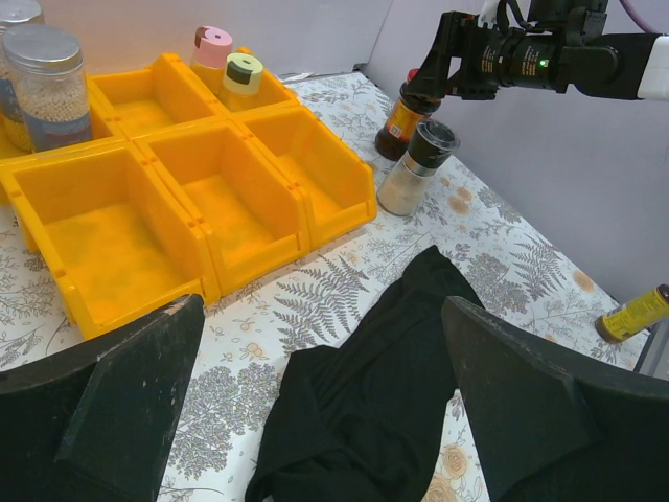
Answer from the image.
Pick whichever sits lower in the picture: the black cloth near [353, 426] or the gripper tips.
The black cloth near [353, 426] is lower in the picture.
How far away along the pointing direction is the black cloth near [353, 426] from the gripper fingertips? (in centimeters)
That'd be 3.3 cm.
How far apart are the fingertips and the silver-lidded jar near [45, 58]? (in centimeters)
That's about 35.3 cm.
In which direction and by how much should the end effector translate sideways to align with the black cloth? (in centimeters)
Best guess: 2.5 cm to the right.
